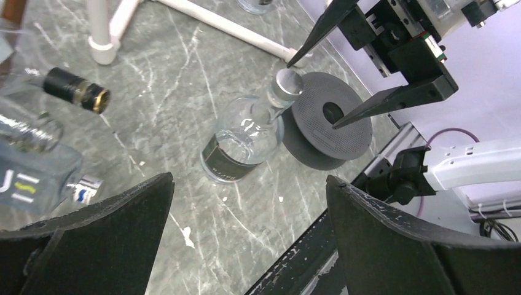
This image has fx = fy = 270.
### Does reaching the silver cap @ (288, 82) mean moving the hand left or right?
Right, that's it.

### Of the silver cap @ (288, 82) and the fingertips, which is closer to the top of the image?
The silver cap @ (288, 82) is nearer the top of the image than the fingertips.

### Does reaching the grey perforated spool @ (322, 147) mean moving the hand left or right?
Right, that's it.

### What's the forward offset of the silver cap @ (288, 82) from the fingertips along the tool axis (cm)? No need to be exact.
14cm from the fingertips.

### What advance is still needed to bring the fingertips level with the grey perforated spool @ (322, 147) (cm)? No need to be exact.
About 23cm, forward only.

